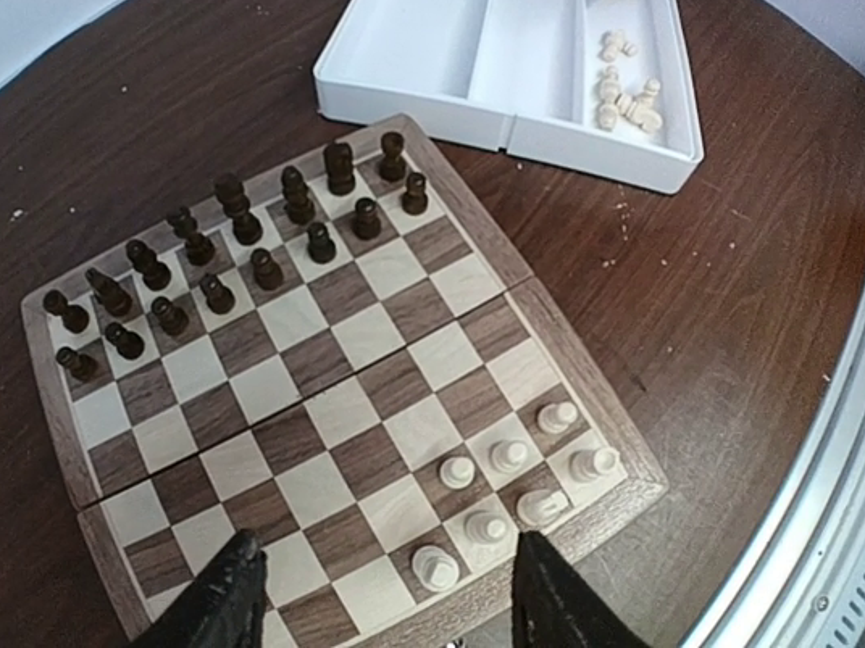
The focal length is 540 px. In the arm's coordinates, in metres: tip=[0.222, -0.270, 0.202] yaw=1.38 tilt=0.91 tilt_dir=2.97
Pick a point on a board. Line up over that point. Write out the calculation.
Board: at (299, 418)
Going straight down, the gripper lands at: (396, 548)
Gap right in the image ≈ -0.050 m
Gap up in the image ≈ 0.065 m
Image right, in the arm's axes = (cos(yaw), sin(yaw)) = (cos(1.38), sin(1.38)) = (0.190, 0.982)
Image up, in the arm's axes = (-sin(yaw), cos(yaw)) = (-0.982, 0.190)
Move = gap right × image right + gap up × image up = -0.050 × (0.190, 0.982) + 0.065 × (-0.982, 0.190) = (-0.073, -0.037) m
New position = tip + move = (0.222, -0.270) + (-0.073, -0.037) = (0.149, -0.307) m
Distance to move = √((-0.073)² + (-0.037)²) = 0.082 m
Lined up to begin with (within 0.02 m)? 0.082 ≥ 0.02, so no
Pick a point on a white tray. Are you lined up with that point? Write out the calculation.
White tray: at (472, 28)
Going straight down, the gripper lands at: (396, 548)
Gap right in the image ≈ 0.065 m
Gap up in the image ≈ 0.390 m
Image right, in the arm's axes = (cos(yaw), sin(yaw)) = (cos(1.38), sin(1.38)) = (0.190, 0.982)
Image up, in the arm's axes = (-sin(yaw), cos(yaw)) = (-0.982, 0.190)
Move = gap right × image right + gap up × image up = 0.065 × (0.190, 0.982) + 0.390 × (-0.982, 0.190) = (-0.371, 0.138) m
New position = tip + move = (0.222, -0.270) + (-0.371, 0.138) = (-0.149, -0.132) m
Distance to move = √((-0.371)² + 0.138²) = 0.396 m
Lined up (within 0.02 m)? 0.396 ≥ 0.02, so no
